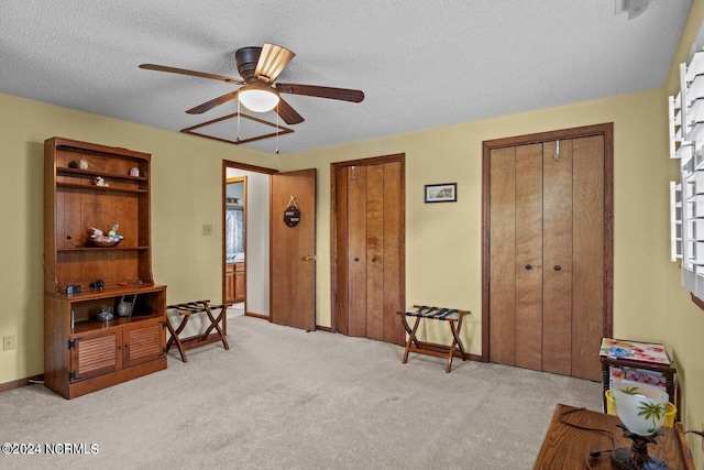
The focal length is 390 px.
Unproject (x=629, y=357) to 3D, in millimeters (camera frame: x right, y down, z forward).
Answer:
(1751, 770, 2453)

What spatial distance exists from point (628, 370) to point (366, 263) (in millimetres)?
2706

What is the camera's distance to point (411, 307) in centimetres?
421

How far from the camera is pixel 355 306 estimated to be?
470 centimetres

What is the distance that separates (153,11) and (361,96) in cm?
114

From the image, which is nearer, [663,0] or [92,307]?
[663,0]

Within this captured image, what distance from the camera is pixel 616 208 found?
312 cm

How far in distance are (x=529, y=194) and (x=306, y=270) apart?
280 centimetres

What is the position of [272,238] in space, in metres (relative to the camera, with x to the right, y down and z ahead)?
(-1.11, 0.05, 5.41)

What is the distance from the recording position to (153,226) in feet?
13.1

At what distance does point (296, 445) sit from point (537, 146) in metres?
3.09

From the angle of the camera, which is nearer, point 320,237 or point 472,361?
point 472,361

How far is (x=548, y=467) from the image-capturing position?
1.04 meters

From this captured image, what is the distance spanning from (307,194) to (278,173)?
626 millimetres

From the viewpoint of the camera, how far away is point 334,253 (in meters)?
4.86

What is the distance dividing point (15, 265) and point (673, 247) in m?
4.73

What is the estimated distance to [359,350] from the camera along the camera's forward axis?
412 cm

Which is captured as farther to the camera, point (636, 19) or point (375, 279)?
point (375, 279)

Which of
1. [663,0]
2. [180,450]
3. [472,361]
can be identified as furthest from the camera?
[472,361]

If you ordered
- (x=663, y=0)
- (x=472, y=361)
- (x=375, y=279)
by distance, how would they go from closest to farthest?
(x=663, y=0)
(x=472, y=361)
(x=375, y=279)

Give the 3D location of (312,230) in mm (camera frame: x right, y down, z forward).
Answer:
(-501, -56, 4992)

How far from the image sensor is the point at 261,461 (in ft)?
6.94

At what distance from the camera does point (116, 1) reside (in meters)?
1.86
